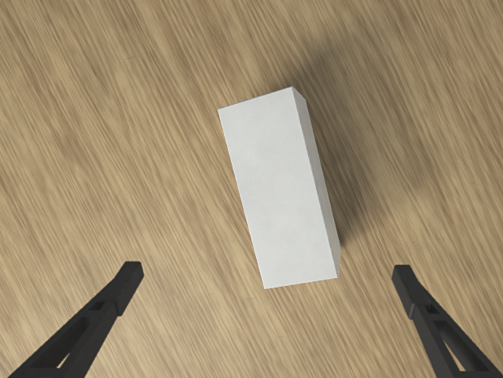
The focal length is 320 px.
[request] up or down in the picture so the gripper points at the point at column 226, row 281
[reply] down
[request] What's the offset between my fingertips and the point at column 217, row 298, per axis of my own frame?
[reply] 74 mm to the left, then 209 mm down, then 190 mm forward
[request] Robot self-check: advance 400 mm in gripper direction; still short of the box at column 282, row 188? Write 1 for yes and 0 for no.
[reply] 0
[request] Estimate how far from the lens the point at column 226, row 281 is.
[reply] 370 mm
